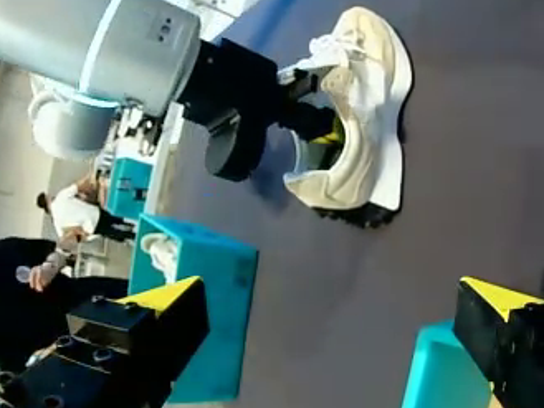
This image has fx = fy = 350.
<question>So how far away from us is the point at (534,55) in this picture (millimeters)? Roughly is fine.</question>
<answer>243 mm.</answer>
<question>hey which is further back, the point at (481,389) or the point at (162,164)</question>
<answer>The point at (162,164).</answer>
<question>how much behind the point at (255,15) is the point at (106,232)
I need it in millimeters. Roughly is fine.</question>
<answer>3413 mm.</answer>
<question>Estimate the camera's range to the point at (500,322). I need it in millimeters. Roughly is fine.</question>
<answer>75 mm.</answer>
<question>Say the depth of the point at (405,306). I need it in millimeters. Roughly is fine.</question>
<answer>338 mm.</answer>
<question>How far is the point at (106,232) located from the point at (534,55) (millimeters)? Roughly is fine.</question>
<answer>4744 mm.</answer>
